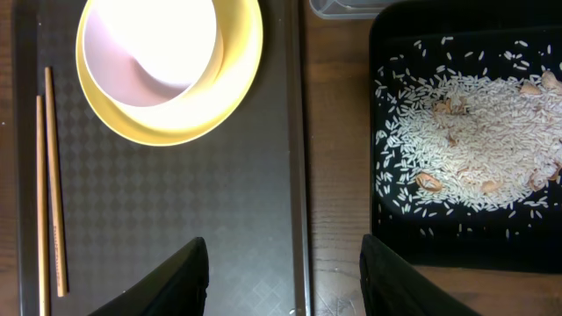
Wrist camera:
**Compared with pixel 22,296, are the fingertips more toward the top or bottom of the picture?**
top

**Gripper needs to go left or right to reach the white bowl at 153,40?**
left

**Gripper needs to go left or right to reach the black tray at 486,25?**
right

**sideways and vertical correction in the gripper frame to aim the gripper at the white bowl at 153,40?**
12.3 centimeters left and 5.9 centimeters up

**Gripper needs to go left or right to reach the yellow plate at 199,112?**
left

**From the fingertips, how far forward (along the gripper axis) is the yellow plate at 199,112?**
about 18.7 centimeters

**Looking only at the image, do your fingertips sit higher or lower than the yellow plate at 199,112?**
lower

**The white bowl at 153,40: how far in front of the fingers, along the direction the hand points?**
about 22.5 centimeters

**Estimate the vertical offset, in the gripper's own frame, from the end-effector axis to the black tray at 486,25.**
7.3 centimeters up

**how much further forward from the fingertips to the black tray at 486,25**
about 16.8 centimeters

